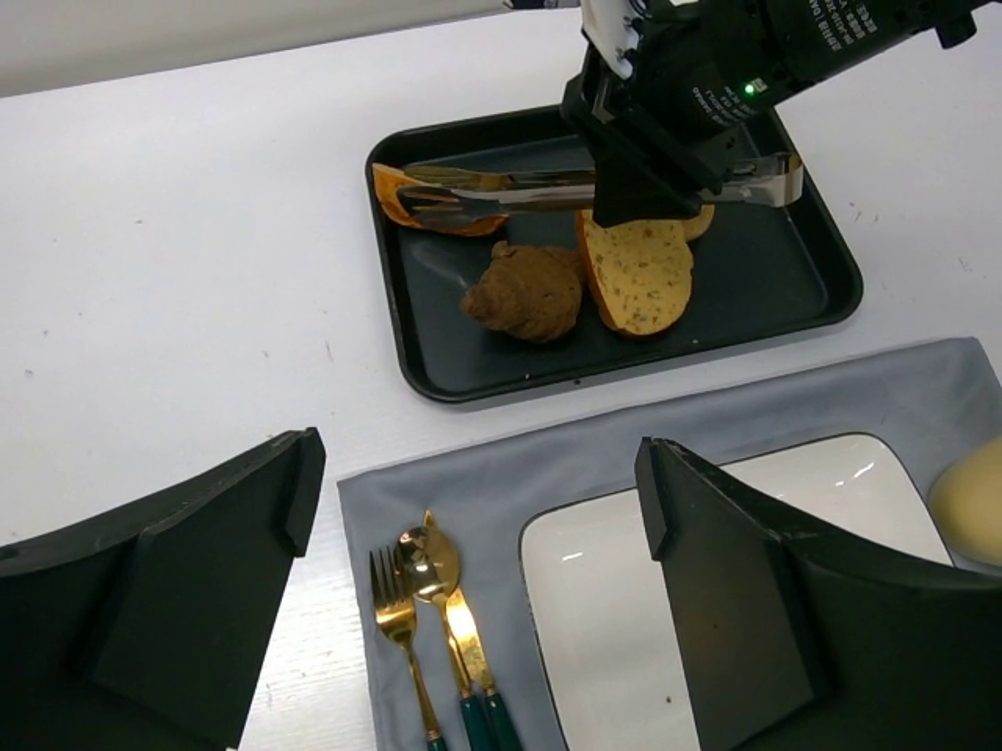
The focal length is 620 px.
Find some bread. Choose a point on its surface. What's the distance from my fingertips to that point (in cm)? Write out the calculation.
Where the fingertips would meet: at (475, 450), depth ≈ 14.9 cm
Bread: at (637, 262), depth ≈ 43.1 cm
Forward = object depth − fingertip depth = 43.1 − 14.9 = 28.2 cm
Right of the fingertips ≈ 10.2 cm
Down from the fingertips ≈ -10.0 cm
Straight-line distance = √(forward² + right² + down²) = √(28.2² + 10.2² + (-10.0)²) = 31.6 cm
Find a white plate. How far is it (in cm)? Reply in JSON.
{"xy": [611, 650], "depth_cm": 35.8}
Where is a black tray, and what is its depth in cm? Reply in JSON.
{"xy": [777, 273], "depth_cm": 47.4}
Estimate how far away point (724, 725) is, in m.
0.098
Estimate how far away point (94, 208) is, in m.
0.492
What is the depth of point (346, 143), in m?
0.519
